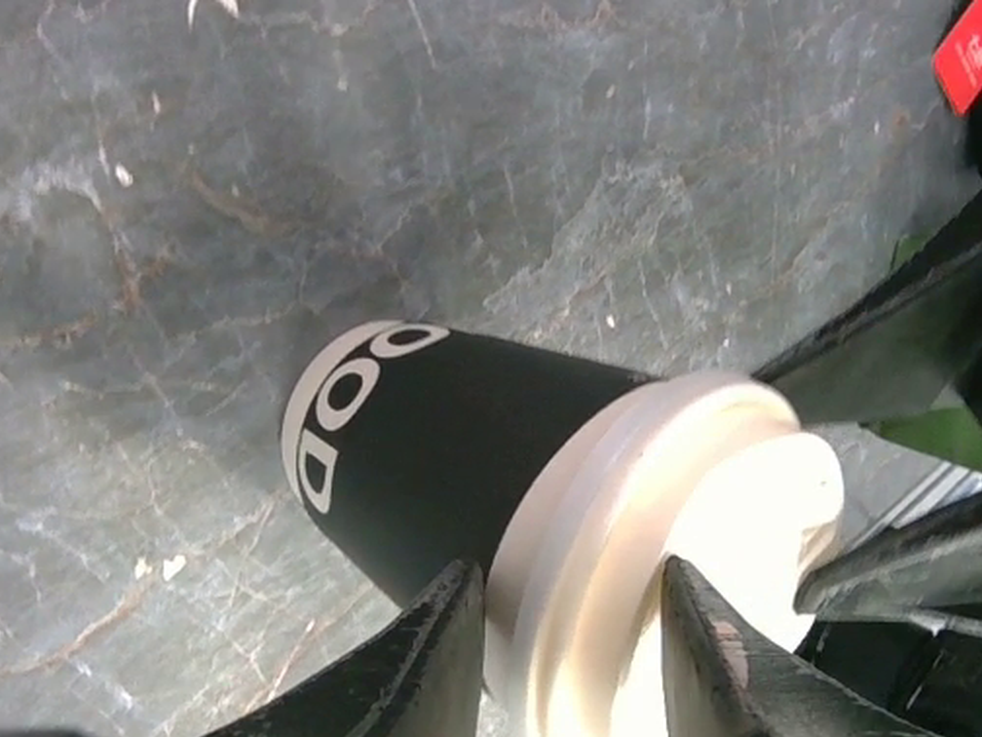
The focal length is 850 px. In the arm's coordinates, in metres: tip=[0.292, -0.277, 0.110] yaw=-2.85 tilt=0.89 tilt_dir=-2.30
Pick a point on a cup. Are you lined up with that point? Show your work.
Cup: pixel (499, 453)
Spot straight below the gripper: (567, 576)
Error right in the image ≈ 0.003 m
Error up in the image ≈ 0.016 m
Image right, in the arm's axes = (cos(yaw), sin(yaw)) = (cos(-2.85), sin(-2.85)) = (-0.958, -0.287)
Image up, in the arm's axes = (-sin(yaw), cos(yaw)) = (0.287, -0.958)
Move = error right × image right + error up × image up = 0.003 × (-0.958, -0.287) + 0.016 × (0.287, -0.958) = (0.002, -0.016) m
Target = tip + move = (0.292, -0.277) + (0.002, -0.016) = (0.294, -0.293) m
Distance to move = √(0.002² + (-0.016)²) = 0.016 m
Lined up (within 0.02 m)? 0.016 < 0.02, so yes
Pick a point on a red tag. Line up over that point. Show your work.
Red tag: pixel (969, 57)
Spot straight below the gripper: (567, 576)
Error right in the image ≈ 0.386 m
Error up in the image ≈ 0.077 m
Image right, in the arm's axes = (cos(yaw), sin(yaw)) = (cos(-2.85), sin(-2.85)) = (-0.958, -0.287)
Image up, in the arm's axes = (-sin(yaw), cos(yaw)) = (0.287, -0.958)
Move = error right × image right + error up × image up = 0.386 × (-0.958, -0.287) + 0.077 × (0.287, -0.958) = (-0.348, -0.185) m
Target = tip + move = (0.292, -0.277) + (-0.348, -0.185) = (-0.056, -0.462) m
Distance to move = √((-0.348)² + (-0.185)²) = 0.394 m
Lined up already (within 0.02 m)? 0.394 ≥ 0.02, so no
